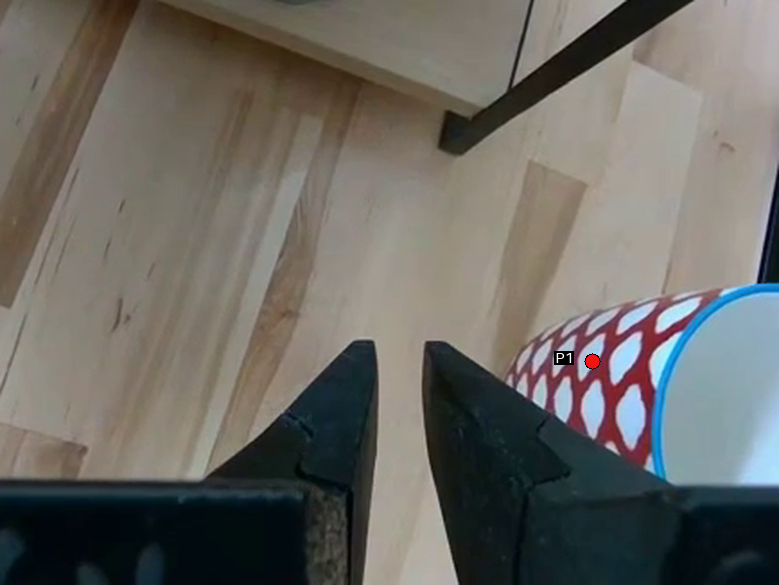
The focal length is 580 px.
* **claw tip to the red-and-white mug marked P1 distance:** 3.9 in
